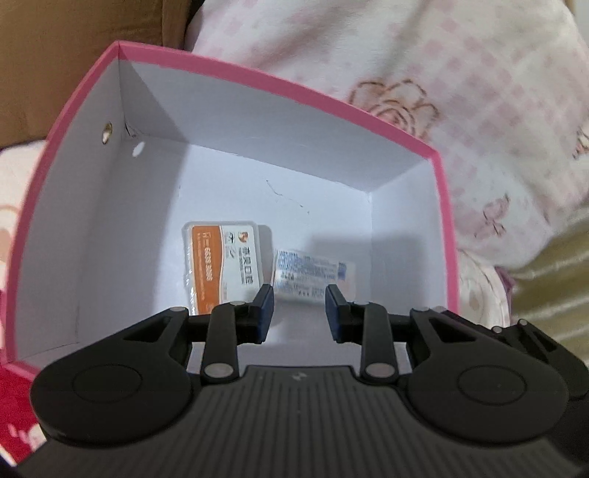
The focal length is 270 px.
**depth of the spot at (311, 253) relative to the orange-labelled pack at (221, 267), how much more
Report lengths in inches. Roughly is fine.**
2 in

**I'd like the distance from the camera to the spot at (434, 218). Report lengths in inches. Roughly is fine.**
9 in

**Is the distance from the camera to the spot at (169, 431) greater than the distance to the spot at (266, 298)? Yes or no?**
No

